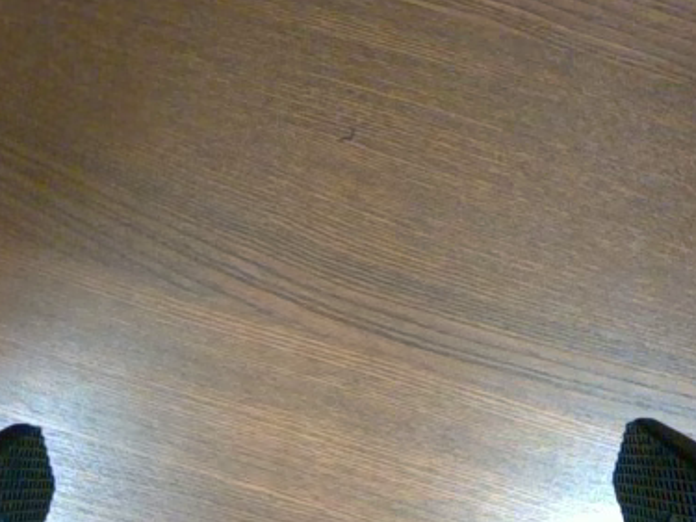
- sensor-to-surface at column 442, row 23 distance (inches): 11.2
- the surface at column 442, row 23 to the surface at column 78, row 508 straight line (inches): 13.1
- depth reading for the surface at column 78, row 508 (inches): 13.8
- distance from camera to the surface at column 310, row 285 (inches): 12.4
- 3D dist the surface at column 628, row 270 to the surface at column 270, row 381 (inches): 7.7
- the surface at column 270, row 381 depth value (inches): 12.9
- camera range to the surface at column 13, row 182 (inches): 12.2
